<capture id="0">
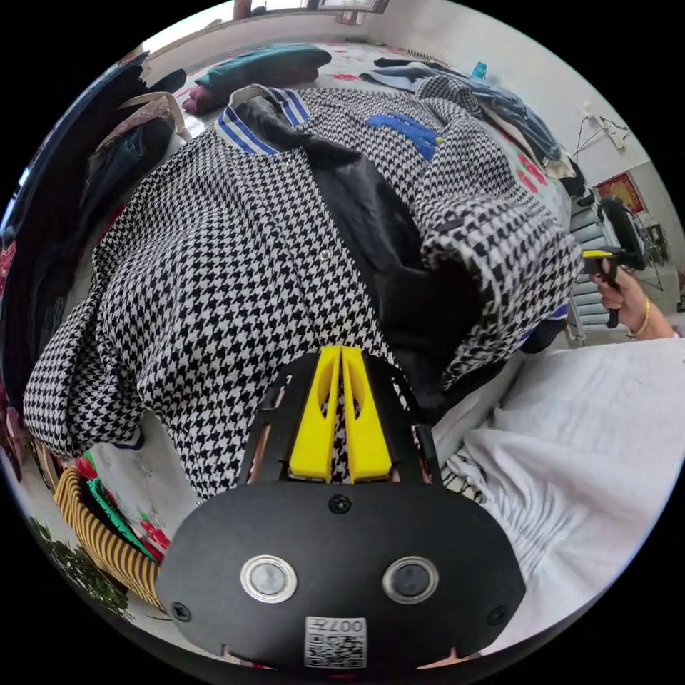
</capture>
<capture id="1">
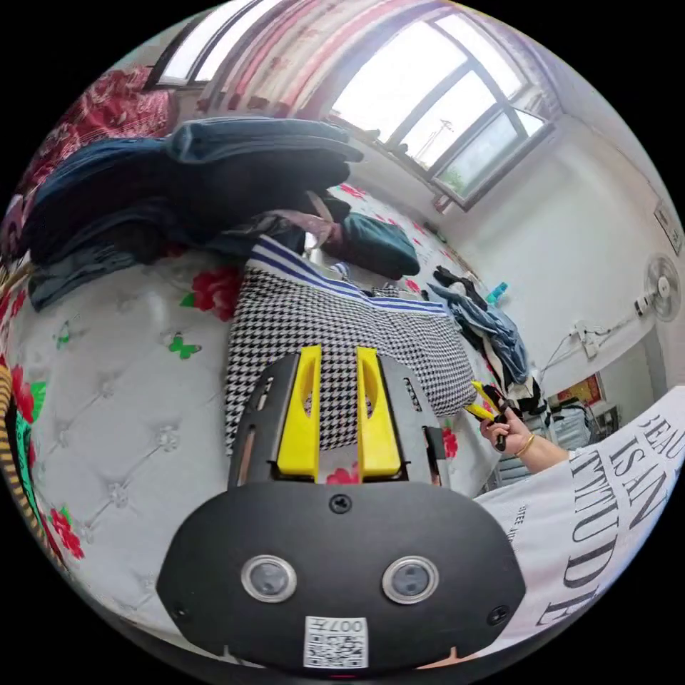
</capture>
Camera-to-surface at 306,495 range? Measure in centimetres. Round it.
Around 5cm.
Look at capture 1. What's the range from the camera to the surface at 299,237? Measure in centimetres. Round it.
Maybe 40cm.
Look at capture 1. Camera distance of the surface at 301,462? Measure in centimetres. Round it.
That's 6cm.
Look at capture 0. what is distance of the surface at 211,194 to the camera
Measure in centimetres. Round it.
The camera is 15cm from the surface at 211,194.
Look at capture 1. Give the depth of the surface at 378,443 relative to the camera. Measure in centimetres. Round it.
Somewhere near 7cm.
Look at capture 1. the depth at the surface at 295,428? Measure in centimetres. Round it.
Maybe 7cm.
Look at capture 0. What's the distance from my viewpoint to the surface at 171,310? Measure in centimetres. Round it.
It's roughly 12cm from the lens.
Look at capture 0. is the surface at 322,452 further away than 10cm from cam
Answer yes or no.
no
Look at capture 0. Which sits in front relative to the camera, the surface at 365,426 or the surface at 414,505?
The surface at 414,505.
